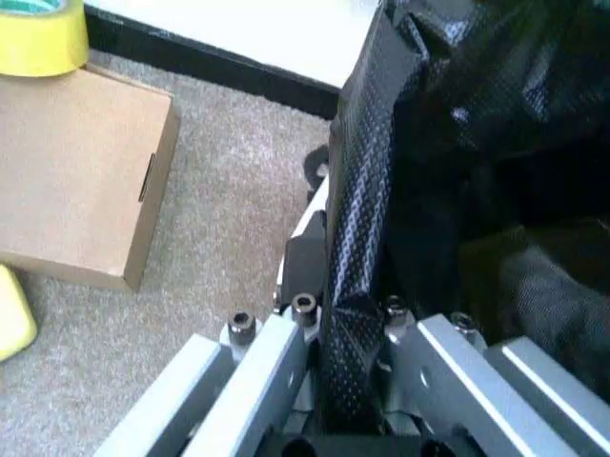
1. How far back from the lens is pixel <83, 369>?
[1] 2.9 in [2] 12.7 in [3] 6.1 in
2
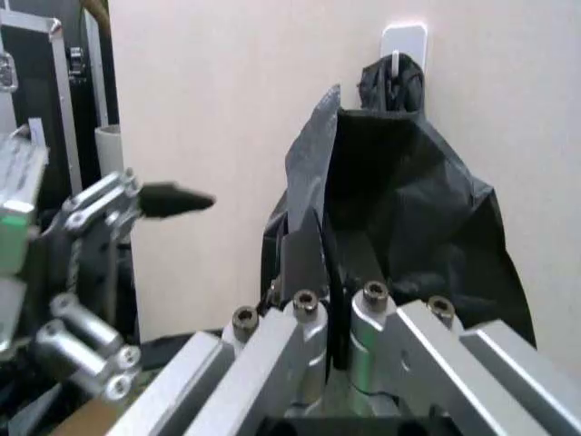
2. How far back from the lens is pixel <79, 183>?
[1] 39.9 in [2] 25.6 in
1
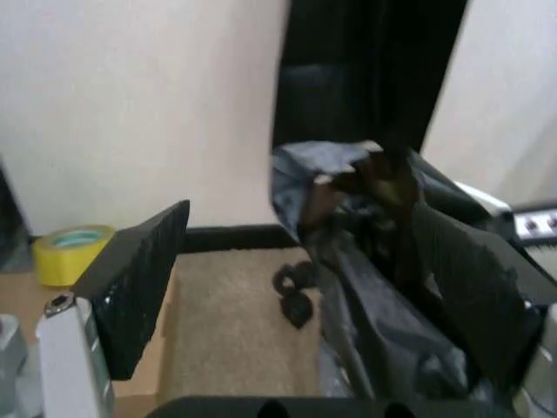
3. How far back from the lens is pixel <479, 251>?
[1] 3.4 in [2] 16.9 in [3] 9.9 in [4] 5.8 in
1
